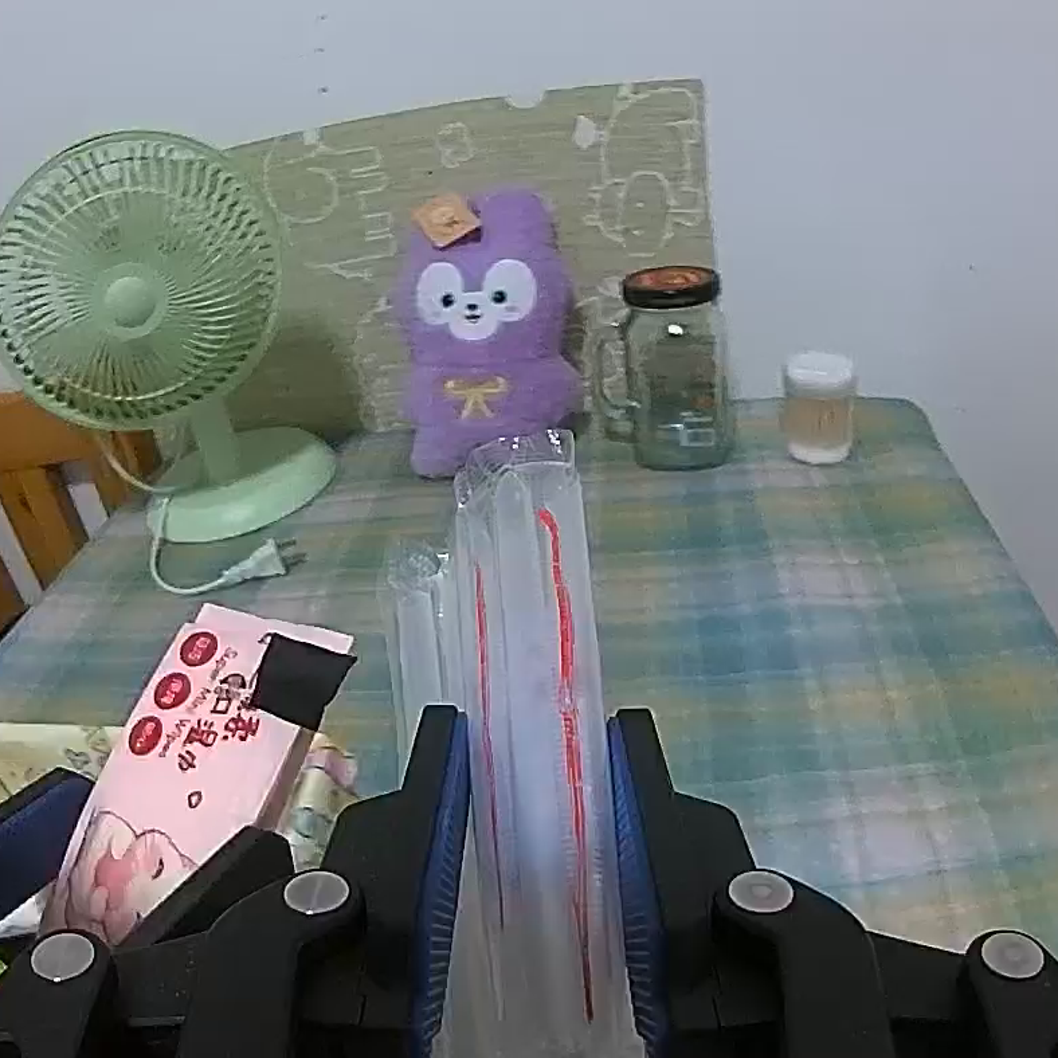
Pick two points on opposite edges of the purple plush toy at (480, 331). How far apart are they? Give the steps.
Real size ~ 12.1 cm
Opposite edges: (407, 340), (564, 322)
Size in the image = sqrt((564 - 407)**2 + (340 - 322)**2) = 158 px
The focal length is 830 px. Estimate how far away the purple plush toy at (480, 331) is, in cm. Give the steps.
Distance from the camera = focal length * real size / size in the image = 830 * 12.1 / 158 = 63.6 cm
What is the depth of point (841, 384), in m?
0.561
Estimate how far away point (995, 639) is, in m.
0.402
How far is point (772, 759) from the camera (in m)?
0.365
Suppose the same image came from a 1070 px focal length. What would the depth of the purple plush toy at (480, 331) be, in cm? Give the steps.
Distance from the camera = focal length * real size / size in the image = 1070 * 12.1 / 158 = 81.9 cm
